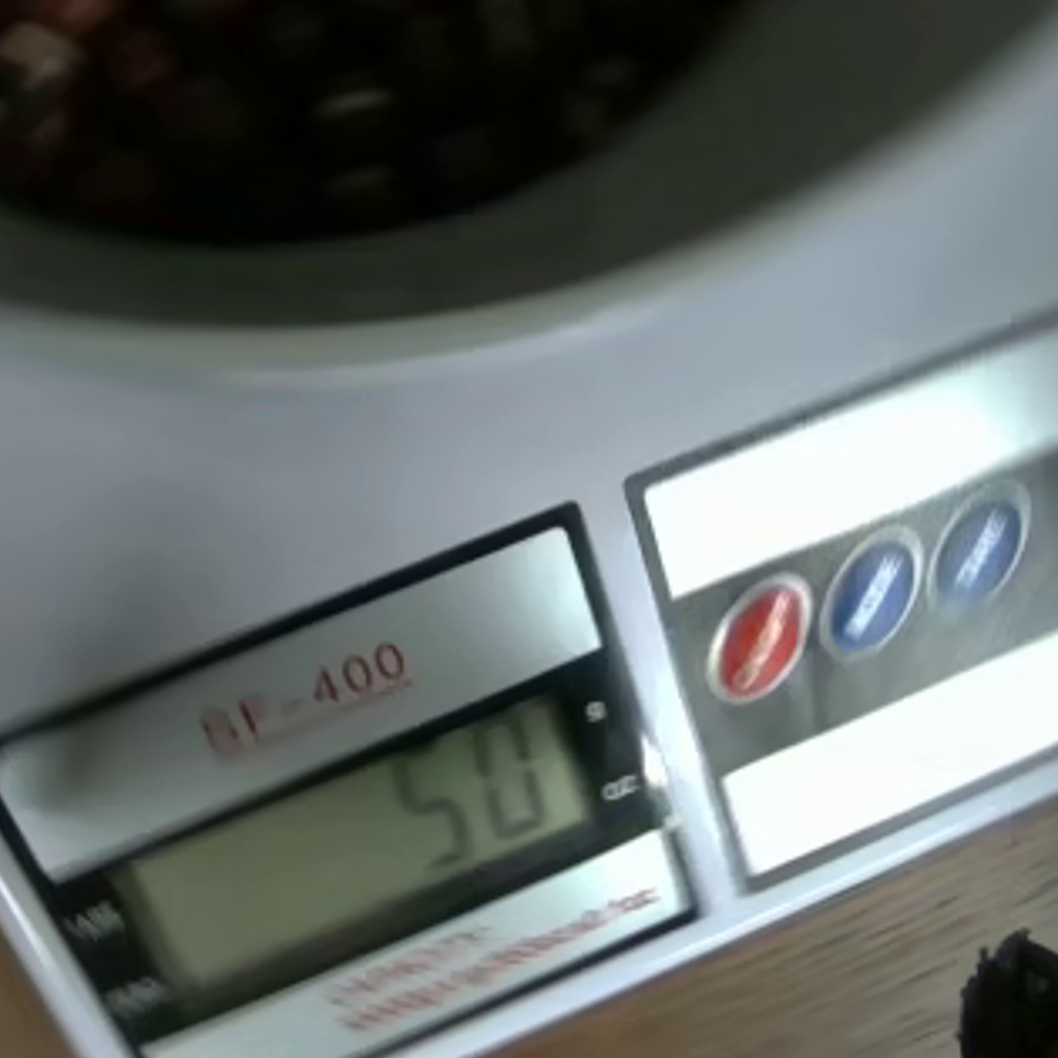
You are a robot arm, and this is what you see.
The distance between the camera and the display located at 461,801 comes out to 12.3 centimeters.
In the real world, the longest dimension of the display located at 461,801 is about 5.0 centimeters.
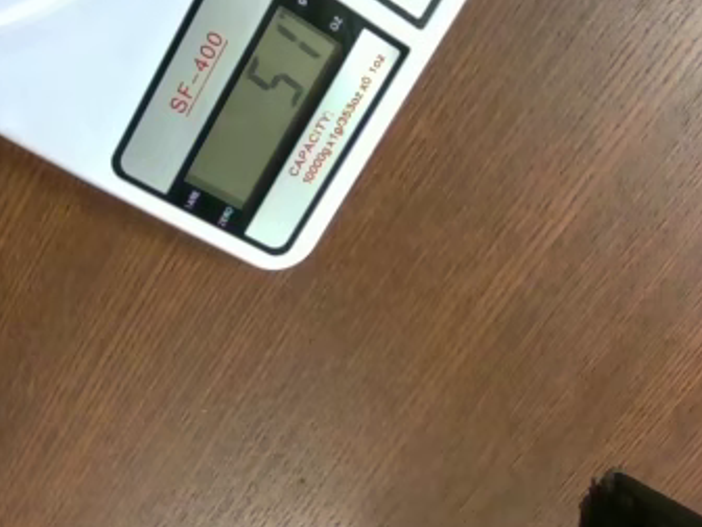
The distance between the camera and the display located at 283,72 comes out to 18.0 centimeters.
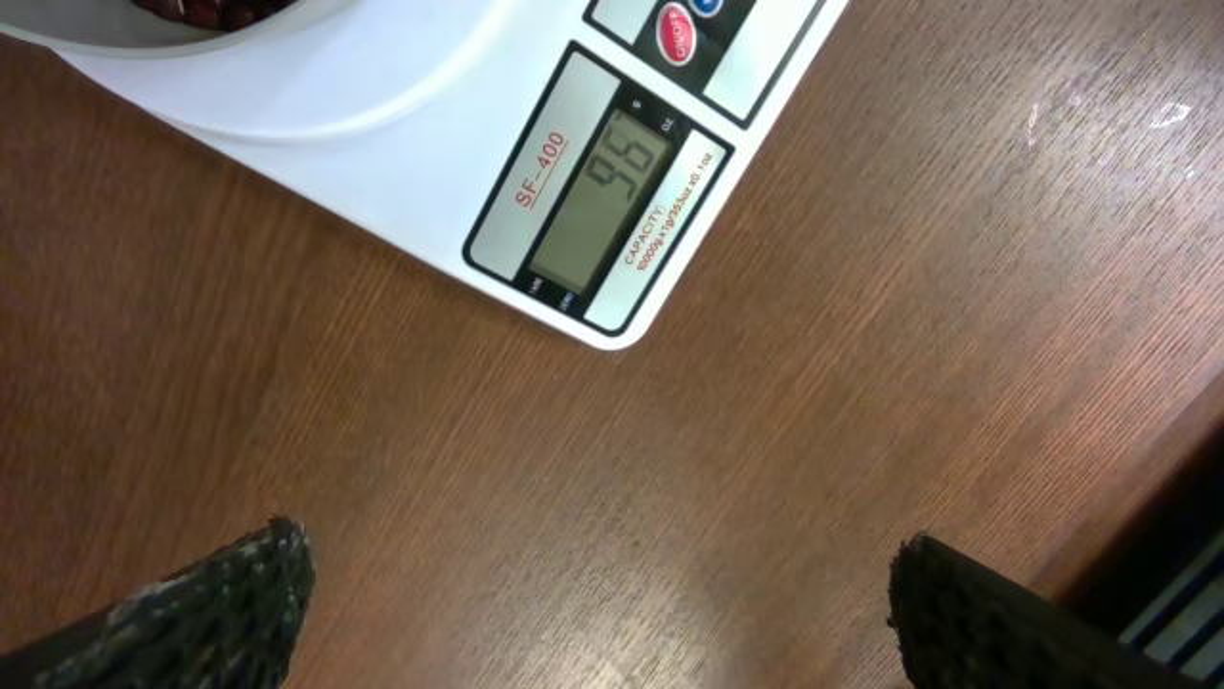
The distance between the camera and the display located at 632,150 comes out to 17.8 centimeters.
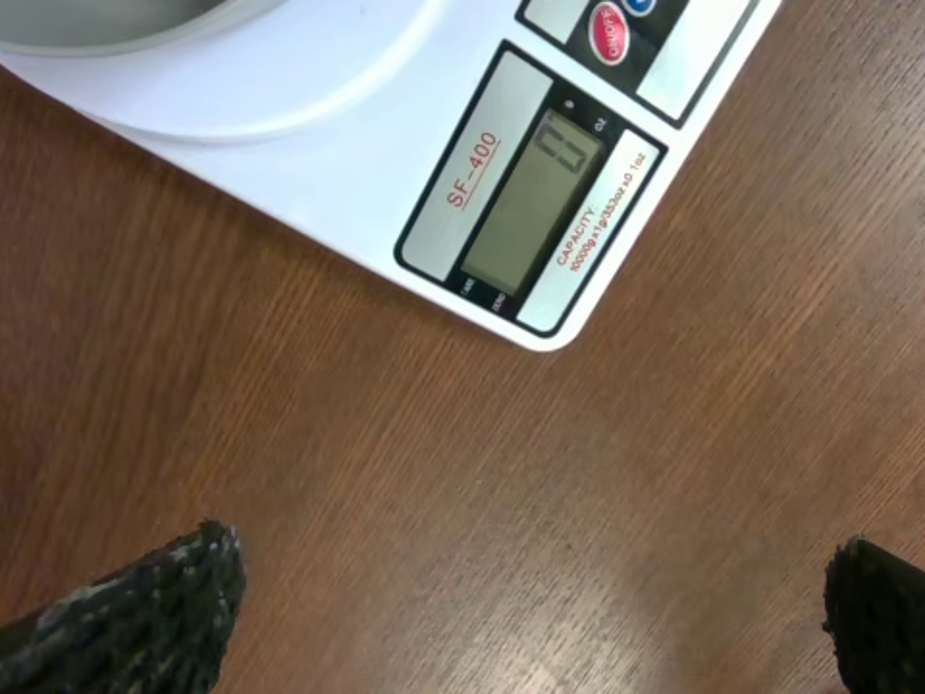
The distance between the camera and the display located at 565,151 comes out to 17.9 centimeters.
